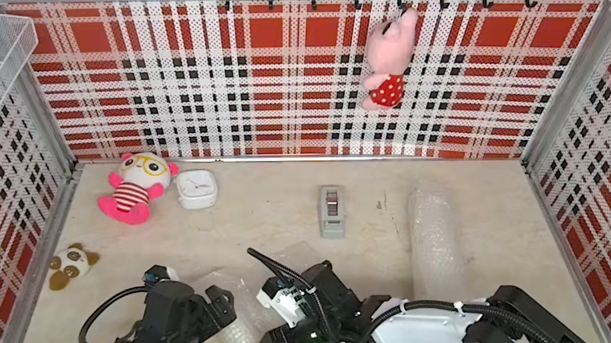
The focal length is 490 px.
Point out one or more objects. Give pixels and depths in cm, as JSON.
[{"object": "pink striped plush doll", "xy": [141, 177], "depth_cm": 111.8}, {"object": "white alarm clock", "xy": [197, 187], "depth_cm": 114.1}, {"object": "brown white plush dog", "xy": [73, 261], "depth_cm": 101.3}]
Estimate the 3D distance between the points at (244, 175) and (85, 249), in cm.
40.4
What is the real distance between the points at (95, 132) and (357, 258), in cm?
71.0
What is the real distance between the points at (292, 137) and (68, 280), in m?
0.63
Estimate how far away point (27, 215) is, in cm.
110.1
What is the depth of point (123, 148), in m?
1.26
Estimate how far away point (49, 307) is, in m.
0.99
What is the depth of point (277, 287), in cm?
83.5
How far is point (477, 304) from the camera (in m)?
0.54
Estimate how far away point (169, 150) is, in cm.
127.8
